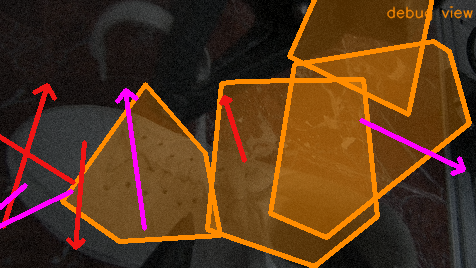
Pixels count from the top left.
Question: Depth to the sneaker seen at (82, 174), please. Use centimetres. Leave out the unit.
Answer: 14.8

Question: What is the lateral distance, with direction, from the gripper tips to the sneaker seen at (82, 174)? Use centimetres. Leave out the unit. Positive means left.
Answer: 11.7

